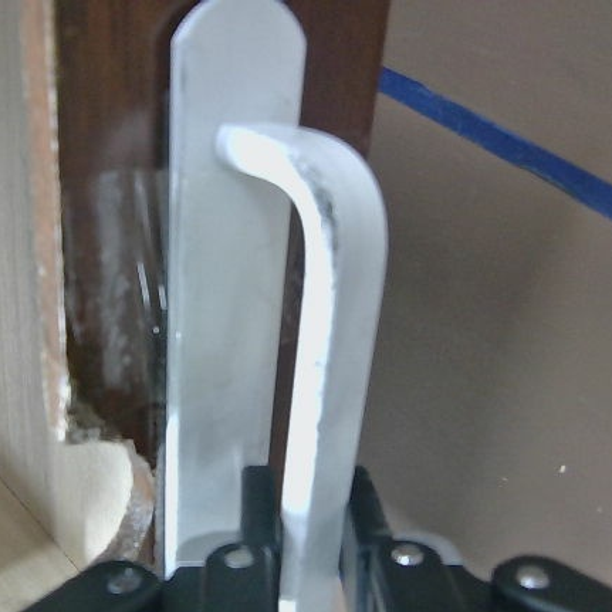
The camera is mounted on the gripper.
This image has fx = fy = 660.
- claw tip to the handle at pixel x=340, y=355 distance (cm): 5.9
